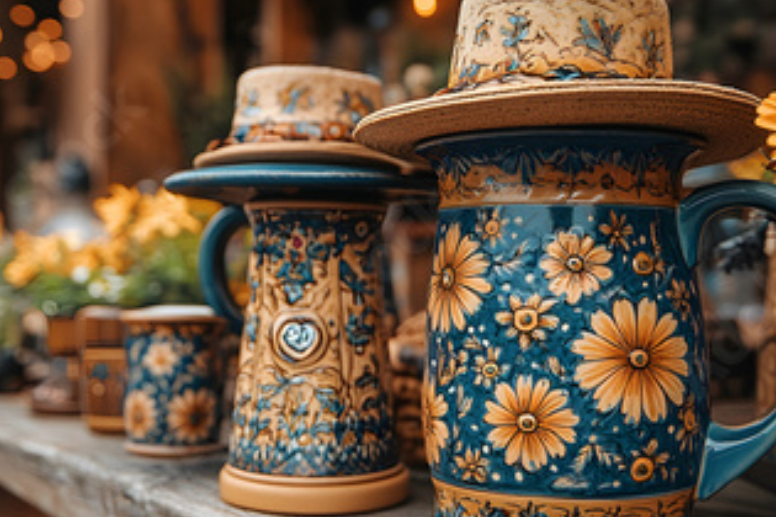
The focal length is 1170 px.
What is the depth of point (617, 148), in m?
0.498
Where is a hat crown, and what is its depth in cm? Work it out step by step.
Pixel: (560, 30)
Edges: (456, 35), (668, 25)
Size in pixels = √((668 − 456)² + (35 − 25)²) = 212 px
Actual size ≈ 9.1 cm
Distance = focal length × actual size ÷ size in pixels = 1170 × 9.1 ÷ 212 = 50.2 cm
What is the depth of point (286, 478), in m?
0.582
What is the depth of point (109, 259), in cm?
99.4
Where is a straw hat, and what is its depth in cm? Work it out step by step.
Pixel: (567, 70)
Edges: (365, 119), (755, 99)
Size in pixels = √((755 − 365)² + (119 − 99)²) = 391 px
Actual size ≈ 16.6 cm
Distance = focal length × actual size ÷ size in pixels = 1170 × 16.6 ÷ 391 = 49.7 cm
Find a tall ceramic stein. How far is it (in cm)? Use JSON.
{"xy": [580, 281], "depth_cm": 48.7}
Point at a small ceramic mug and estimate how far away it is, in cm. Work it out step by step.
Pixel: (173, 380)
Edges: (173, 306), (173, 454)
Size in pixels = 454 − 306 = 148 px
Actual size ≈ 9.3 cm
Distance = focal length × actual size ÷ size in pixels = 1170 × 9.3 ÷ 148 = 73.5 cm
